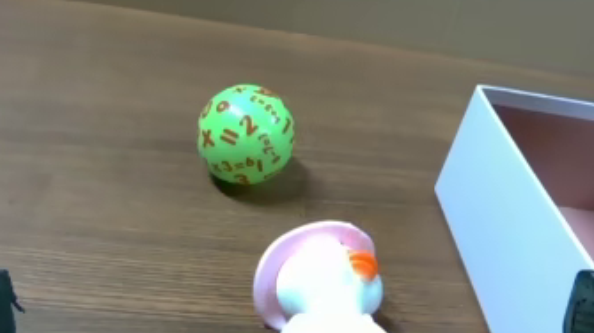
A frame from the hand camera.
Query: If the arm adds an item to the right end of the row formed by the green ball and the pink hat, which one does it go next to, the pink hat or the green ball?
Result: the pink hat
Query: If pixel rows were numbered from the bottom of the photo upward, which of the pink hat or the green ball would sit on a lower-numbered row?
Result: the pink hat
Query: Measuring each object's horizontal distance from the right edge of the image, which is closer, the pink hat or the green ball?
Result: the pink hat
